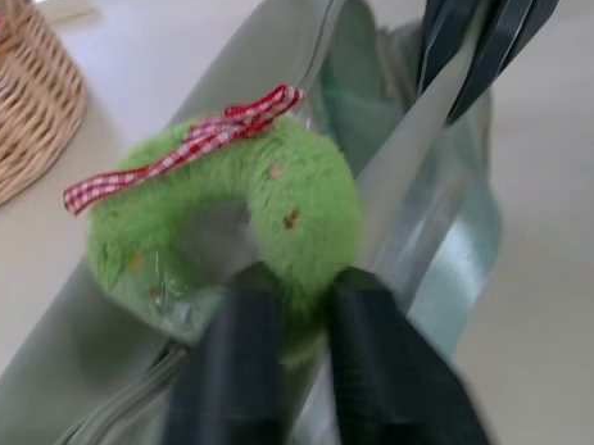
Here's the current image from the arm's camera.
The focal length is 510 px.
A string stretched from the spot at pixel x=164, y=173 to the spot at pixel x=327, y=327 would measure 47 mm.
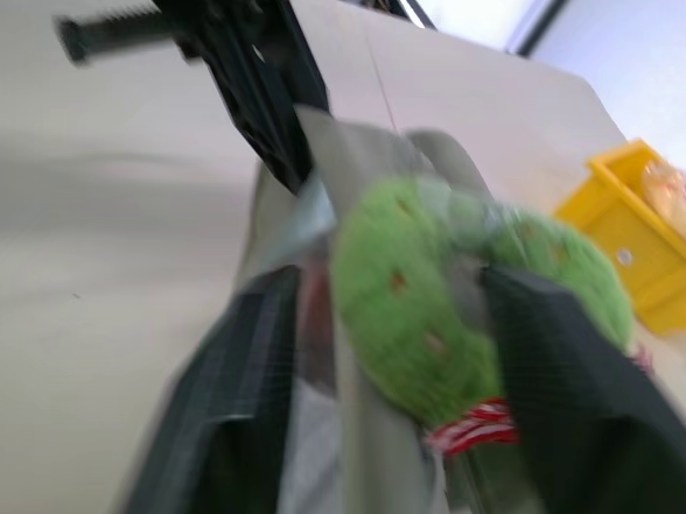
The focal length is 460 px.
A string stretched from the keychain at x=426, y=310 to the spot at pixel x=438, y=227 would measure 22 mm.
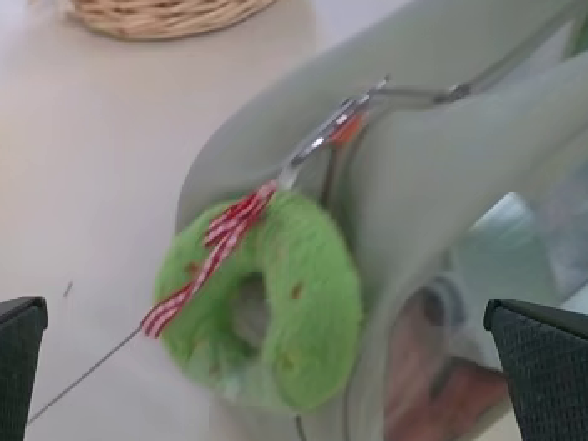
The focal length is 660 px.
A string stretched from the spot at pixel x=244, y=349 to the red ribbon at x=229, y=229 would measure 35 mm.
